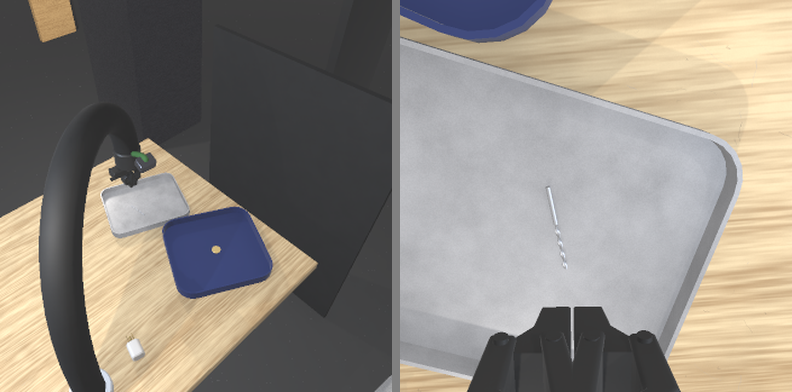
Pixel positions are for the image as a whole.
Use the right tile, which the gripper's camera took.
axial distance tip to the drill bit (centimeters)	11.8
hand lateral shift for the drill bit (centimeters; use signs: + is right)	-0.9
